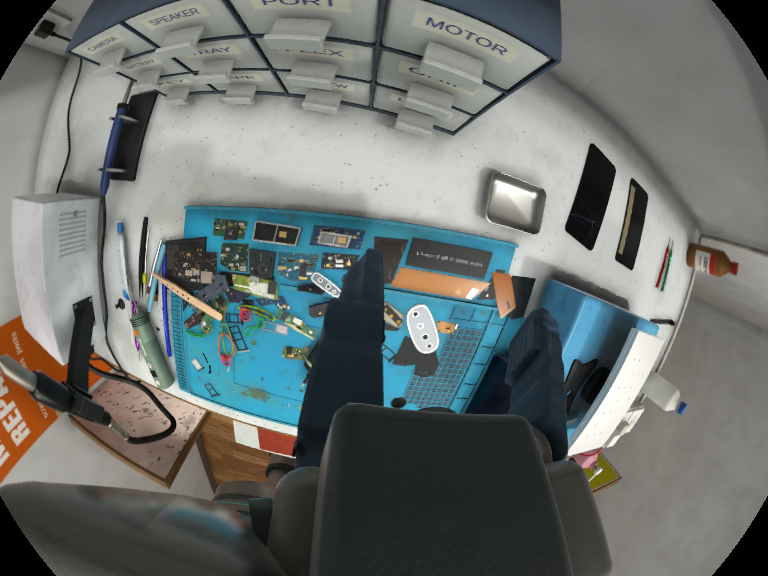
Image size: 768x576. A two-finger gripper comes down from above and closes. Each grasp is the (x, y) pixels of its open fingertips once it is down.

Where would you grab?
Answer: [[507, 237], [518, 172]]

